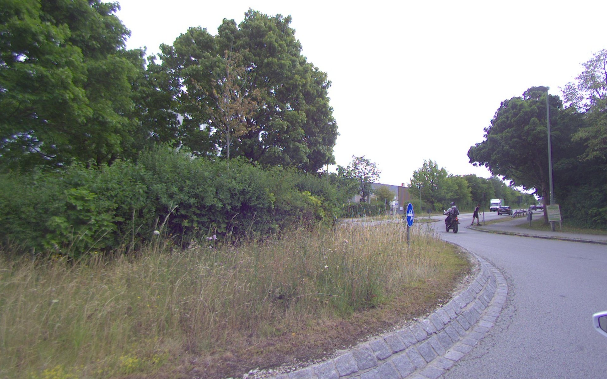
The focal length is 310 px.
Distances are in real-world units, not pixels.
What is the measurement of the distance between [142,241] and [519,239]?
13706mm

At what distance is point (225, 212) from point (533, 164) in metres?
29.0

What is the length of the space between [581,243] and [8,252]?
1617 centimetres

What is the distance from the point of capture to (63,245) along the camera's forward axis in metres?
5.16

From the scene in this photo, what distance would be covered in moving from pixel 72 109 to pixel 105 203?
2513 mm

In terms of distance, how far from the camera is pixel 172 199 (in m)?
5.83

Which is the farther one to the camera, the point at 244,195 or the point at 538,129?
the point at 538,129

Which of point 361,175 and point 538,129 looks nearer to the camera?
point 538,129

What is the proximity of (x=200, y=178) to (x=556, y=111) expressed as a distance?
23.8 meters

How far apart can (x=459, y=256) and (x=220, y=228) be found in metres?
5.23

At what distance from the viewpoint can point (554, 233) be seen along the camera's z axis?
1496 centimetres

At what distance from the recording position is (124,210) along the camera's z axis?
558 cm

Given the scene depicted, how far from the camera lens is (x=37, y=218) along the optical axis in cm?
493

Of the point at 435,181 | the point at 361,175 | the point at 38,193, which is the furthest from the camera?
the point at 435,181

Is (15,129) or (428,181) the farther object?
(428,181)

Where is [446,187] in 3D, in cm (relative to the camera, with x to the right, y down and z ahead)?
(3337, -100, 7360)

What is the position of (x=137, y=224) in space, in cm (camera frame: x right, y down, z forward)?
(-312, 58, 576)

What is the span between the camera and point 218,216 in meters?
6.43

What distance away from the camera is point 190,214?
6.03 m

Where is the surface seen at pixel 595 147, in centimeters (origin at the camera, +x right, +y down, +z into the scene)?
(1836, -273, 1972)

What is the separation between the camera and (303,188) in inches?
380

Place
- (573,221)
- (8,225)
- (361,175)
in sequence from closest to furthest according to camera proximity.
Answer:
(8,225) < (573,221) < (361,175)

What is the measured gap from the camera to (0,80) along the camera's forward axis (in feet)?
19.2
